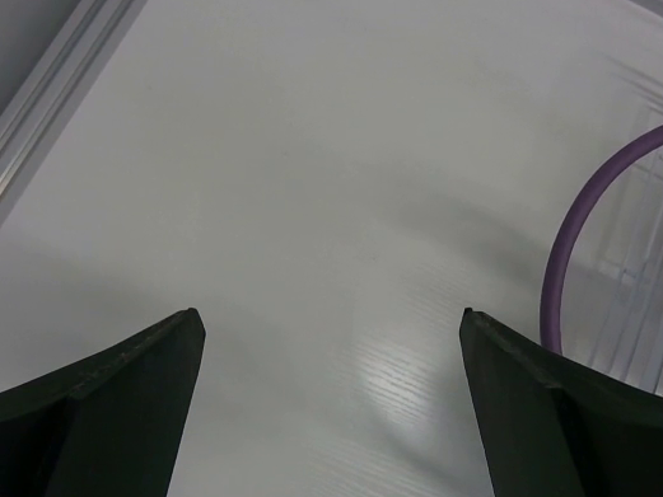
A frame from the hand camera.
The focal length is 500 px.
What depth does the camera see the spot at [437, 50] at?
Answer:
The camera sees the spot at [437, 50] at a depth of 17.2 in.
What depth would a depth sensor at the camera report for the spot at [116, 182]?
Answer:
The spot at [116, 182] is at a depth of 15.1 in.
How far back from the lens is the spot at [589, 294]?
Answer:
The camera sees the spot at [589, 294] at a depth of 15.8 in.
If I'm looking through this camera, how far away is the spot at [108, 116]?
Answer:
Relative to the camera, the spot at [108, 116] sits at a depth of 15.5 in.
Camera distance of the spot at [9, 1]?
Answer:
The z-distance from the camera to the spot at [9, 1] is 16.2 in.
Roughly how far is the spot at [108, 116] from the spot at [210, 456] in the actual scene?
Answer:
Measured in 3D, the distance from the spot at [108, 116] to the spot at [210, 456] is 10.5 in.
Give me the direct distance from the spot at [116, 182] to the spot at [262, 409].
Answer:
The segment joining the spot at [116, 182] and the spot at [262, 409] has a length of 8.0 in.
How much is the distance from the spot at [589, 294] to the spot at [437, 50]?
Answer:
The distance of the spot at [589, 294] from the spot at [437, 50] is about 9.7 in.
